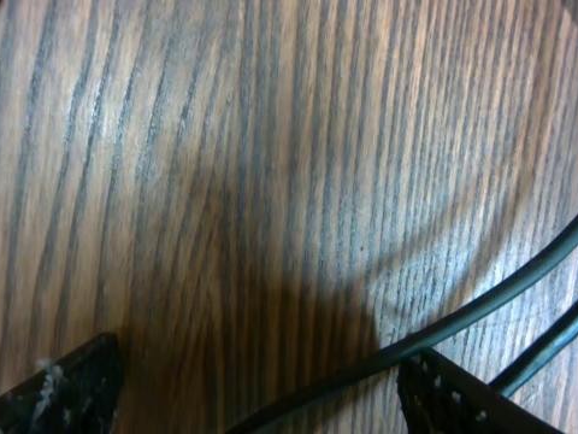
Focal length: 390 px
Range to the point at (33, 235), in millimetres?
about 89 mm
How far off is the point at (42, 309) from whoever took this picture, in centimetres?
about 9.1 cm
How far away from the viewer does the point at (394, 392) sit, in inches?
about 4.3 in
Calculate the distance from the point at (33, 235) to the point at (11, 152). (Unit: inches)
about 0.8 in
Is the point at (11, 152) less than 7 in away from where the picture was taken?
yes
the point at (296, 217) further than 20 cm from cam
no
